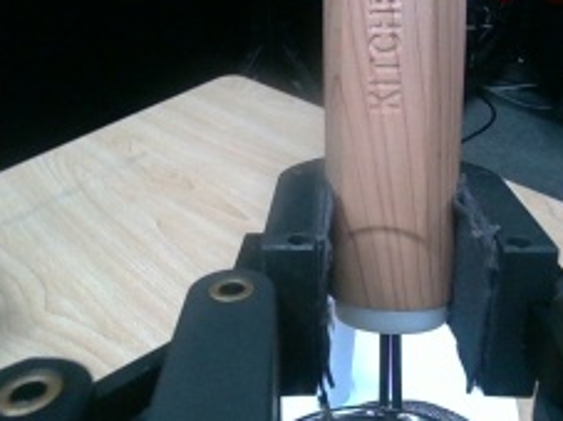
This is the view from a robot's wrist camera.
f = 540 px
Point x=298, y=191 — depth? 3.6 in
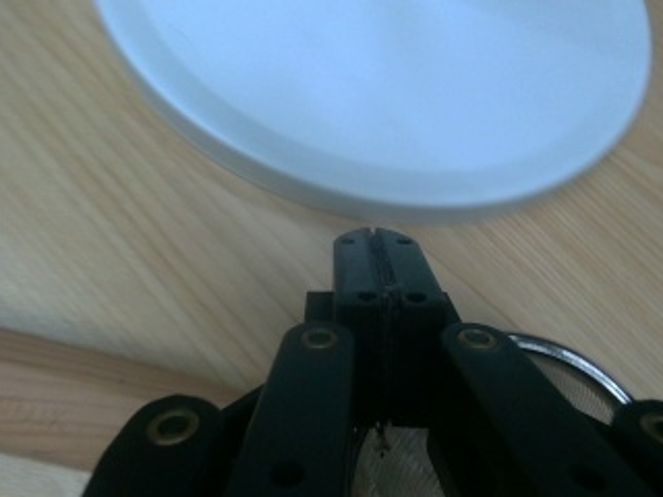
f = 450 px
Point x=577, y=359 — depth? 5.1 in
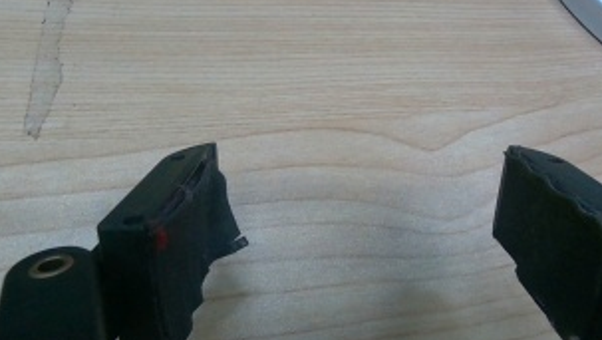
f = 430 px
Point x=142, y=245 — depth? 2.5 in
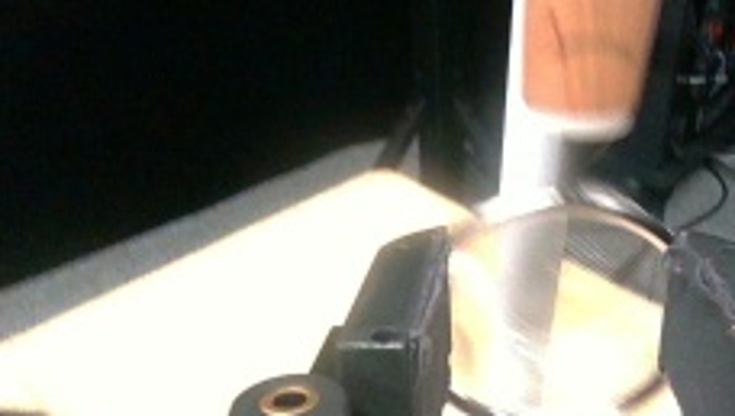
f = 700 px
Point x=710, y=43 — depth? 63.7 in
